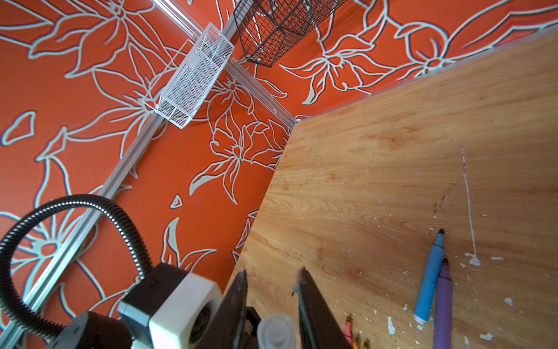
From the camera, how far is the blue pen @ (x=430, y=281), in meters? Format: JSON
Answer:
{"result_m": 0.267}
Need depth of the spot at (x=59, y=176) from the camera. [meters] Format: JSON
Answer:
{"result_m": 0.469}
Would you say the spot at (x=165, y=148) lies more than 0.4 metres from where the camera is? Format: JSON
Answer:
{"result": true}
